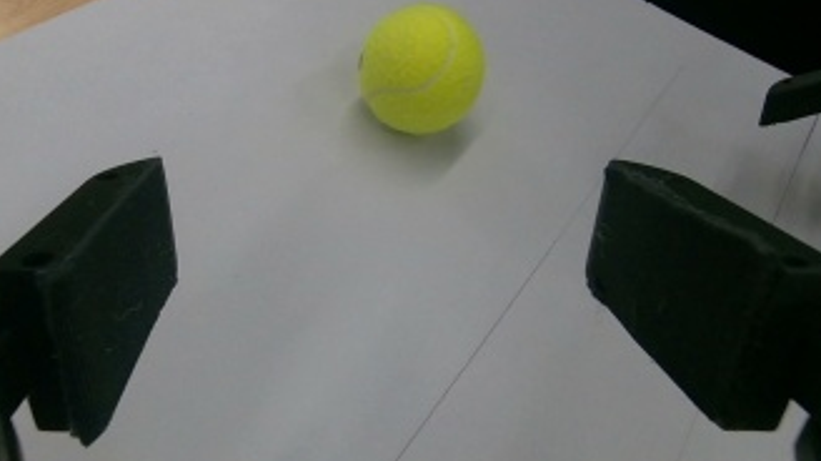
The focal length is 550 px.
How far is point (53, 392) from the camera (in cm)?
7.3
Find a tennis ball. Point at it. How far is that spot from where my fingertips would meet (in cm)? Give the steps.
Where the fingertips would meet: pixel (371, 214), depth ≈ 10.8 cm
Tennis ball: pixel (424, 51), depth ≈ 26.0 cm
Forward = object depth - fingertip depth = 26.0 - 10.8 = 15.2 cm
Right of the fingertips ≈ 3.2 cm
Down from the fingertips ≈ -8.5 cm
Distance = √(forward² + right² + down²) = √(15.2² + 3.2² + (-8.5)²) = 17.7 cm
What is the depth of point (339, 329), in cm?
23.6
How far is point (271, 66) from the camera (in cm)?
32.2
